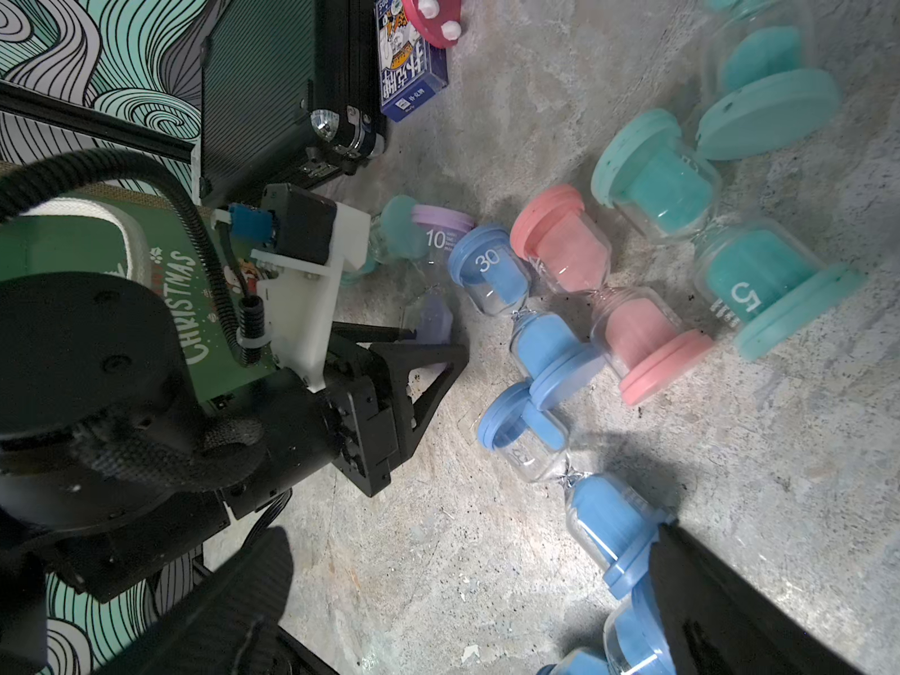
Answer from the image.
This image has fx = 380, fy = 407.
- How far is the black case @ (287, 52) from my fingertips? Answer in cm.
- 39 cm
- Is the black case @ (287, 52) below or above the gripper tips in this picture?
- above
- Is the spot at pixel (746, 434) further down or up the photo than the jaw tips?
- up
